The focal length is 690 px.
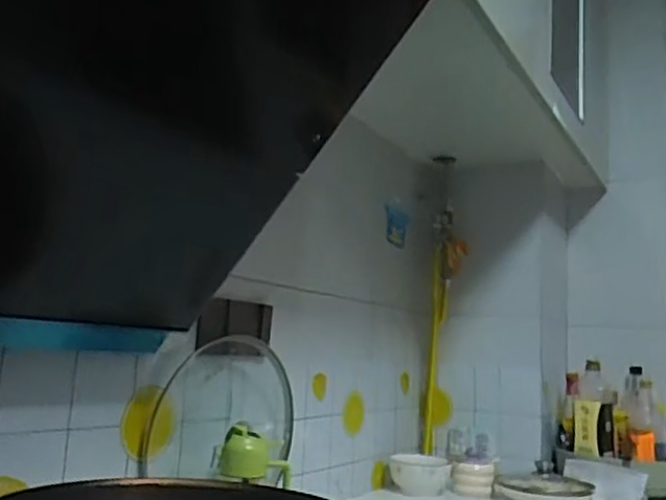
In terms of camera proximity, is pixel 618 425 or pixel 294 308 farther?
pixel 618 425

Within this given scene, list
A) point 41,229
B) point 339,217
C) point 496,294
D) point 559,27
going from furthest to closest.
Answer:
point 496,294, point 559,27, point 339,217, point 41,229

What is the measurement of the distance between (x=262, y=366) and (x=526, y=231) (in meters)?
0.939

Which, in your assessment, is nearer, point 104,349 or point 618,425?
point 104,349

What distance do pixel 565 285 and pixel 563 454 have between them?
0.445 meters

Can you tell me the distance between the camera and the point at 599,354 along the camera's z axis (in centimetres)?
175.7

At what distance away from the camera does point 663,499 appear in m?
1.518

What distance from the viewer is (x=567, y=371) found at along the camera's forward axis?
1.706m

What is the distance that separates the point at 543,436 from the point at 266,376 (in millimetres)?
813

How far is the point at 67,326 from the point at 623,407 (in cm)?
140.5

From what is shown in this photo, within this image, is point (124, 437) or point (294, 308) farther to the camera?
point (294, 308)

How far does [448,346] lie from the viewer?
1653 mm

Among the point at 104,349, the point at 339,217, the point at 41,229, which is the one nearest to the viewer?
the point at 104,349

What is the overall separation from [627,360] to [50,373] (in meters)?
1.492

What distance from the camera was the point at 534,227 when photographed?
1.787 m

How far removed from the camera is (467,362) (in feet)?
5.290

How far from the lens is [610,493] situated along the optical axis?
141.6 cm

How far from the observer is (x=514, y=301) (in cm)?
169.9

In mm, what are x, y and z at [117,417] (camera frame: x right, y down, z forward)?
(-270, 210, 862)

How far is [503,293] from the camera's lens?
5.610ft

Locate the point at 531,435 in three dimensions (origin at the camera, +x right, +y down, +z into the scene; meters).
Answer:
(0.469, 0.438, 1.625)

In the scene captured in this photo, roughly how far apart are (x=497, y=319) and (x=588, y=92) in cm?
60.5

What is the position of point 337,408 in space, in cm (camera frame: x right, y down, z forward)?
(0.8, 31.5, 137.0)
